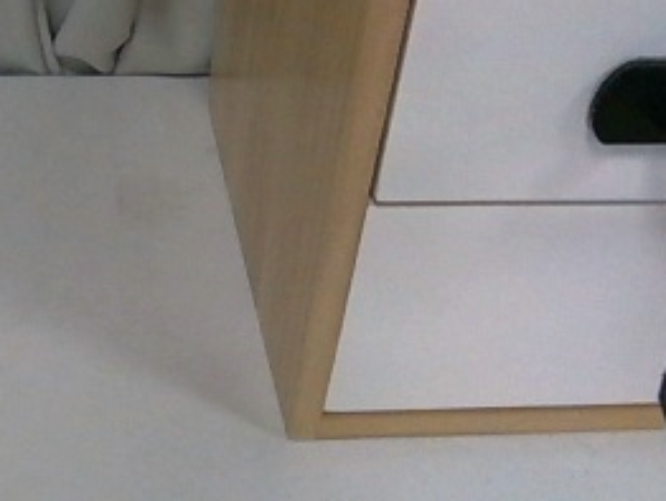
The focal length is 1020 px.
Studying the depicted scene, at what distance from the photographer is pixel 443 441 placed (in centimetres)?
41.8

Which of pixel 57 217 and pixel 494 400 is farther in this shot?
pixel 57 217

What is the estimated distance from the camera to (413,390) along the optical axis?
0.398 meters

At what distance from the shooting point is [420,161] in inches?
12.85

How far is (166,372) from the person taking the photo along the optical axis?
421 millimetres

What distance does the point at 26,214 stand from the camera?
1.593 ft

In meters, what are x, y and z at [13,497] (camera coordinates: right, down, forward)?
(-0.114, 0.089, 0.359)

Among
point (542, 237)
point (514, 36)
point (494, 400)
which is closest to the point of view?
point (514, 36)

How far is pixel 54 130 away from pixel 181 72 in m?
0.099

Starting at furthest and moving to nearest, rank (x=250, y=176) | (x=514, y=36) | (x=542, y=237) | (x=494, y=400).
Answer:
(x=250, y=176)
(x=494, y=400)
(x=542, y=237)
(x=514, y=36)

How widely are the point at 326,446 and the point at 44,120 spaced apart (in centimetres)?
26.4

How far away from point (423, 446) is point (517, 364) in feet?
0.162

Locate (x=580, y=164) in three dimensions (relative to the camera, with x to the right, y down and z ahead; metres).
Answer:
(0.077, -0.028, 0.340)

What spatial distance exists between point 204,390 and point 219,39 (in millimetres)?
221

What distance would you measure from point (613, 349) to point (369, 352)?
0.307ft

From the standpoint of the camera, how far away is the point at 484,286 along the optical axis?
0.368 meters

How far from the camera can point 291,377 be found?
0.397 m

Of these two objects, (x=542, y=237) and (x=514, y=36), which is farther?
(x=542, y=237)

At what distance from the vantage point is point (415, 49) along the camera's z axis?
0.300 meters

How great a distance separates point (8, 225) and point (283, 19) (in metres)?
0.178

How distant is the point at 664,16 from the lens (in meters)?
0.314

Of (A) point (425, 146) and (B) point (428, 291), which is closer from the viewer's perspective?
(A) point (425, 146)

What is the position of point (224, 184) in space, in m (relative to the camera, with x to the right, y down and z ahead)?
(-0.057, -0.035, 0.536)
